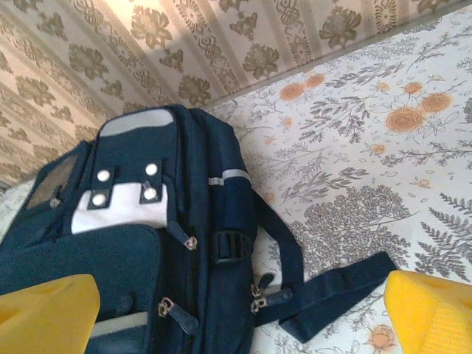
If you read the photo like a line of Hebrew text, does the backpack at (151, 209) come before or after the middle? Answer in JSON.
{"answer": "after"}
A hand reaching in from which edge of the photo is less likely to knock the backpack at (151, 209), right or left? Answer in JSON.
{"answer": "right"}
